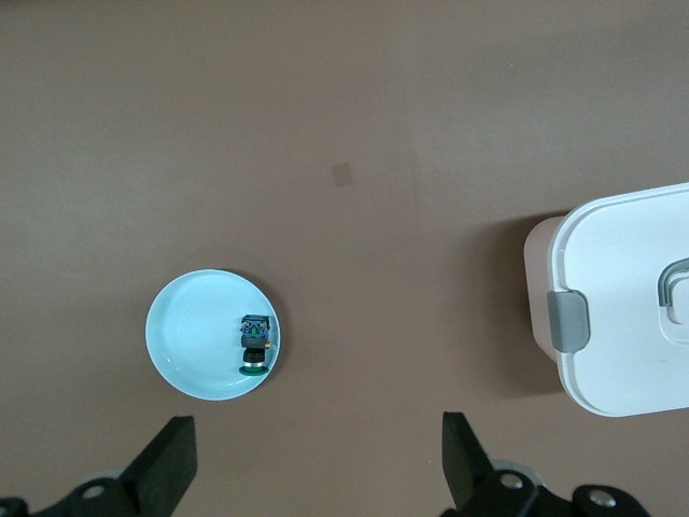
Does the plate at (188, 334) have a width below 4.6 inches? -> no
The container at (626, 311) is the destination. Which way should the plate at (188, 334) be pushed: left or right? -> right
